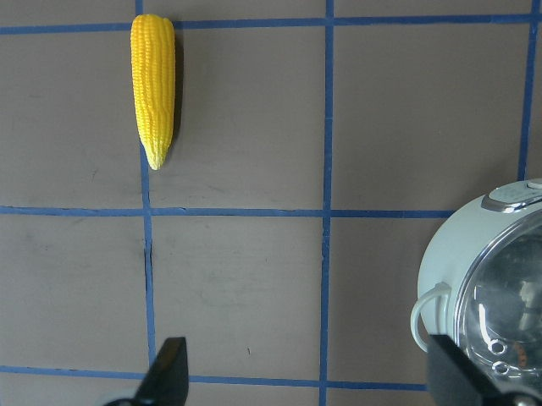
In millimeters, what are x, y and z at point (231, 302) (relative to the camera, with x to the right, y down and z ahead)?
(-58, 136, 532)

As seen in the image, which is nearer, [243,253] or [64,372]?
[243,253]

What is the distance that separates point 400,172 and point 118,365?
0.471 m

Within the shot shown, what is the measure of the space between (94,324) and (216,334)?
6.84 inches

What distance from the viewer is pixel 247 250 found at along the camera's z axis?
521mm

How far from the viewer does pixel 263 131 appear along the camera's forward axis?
0.501 meters

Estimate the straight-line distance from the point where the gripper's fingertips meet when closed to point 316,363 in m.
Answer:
0.410

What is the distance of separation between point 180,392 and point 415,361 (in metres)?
0.471

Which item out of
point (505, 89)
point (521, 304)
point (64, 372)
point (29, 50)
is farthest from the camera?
point (64, 372)

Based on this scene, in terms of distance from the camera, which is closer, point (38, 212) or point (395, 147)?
point (395, 147)

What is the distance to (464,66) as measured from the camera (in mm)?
475

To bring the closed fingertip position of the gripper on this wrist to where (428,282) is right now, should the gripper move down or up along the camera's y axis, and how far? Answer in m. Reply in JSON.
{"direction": "down", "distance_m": 0.031}

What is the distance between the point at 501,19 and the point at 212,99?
14.31 inches

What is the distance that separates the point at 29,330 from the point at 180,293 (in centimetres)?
23.2

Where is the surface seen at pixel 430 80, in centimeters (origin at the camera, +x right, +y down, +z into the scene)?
(19.1, -14.9, 48.0)

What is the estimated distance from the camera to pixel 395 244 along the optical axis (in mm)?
507

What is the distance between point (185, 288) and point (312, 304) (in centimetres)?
17.5

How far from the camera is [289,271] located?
0.521 metres

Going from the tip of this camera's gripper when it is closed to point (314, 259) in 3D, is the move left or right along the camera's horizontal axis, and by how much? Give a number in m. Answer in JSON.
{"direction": "right", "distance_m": 0.041}

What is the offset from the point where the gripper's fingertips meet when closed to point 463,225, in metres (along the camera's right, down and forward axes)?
(0.193, -0.033, 0.264)

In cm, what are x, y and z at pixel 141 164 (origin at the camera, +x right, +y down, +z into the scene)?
(-17.7, -5.0, 51.8)

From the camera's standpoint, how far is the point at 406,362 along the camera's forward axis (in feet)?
1.725

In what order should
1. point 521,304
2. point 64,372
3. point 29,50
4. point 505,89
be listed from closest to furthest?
point 521,304
point 505,89
point 29,50
point 64,372

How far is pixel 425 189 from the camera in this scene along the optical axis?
1.628 feet

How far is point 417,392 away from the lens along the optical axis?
530mm

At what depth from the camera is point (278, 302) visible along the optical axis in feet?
1.730
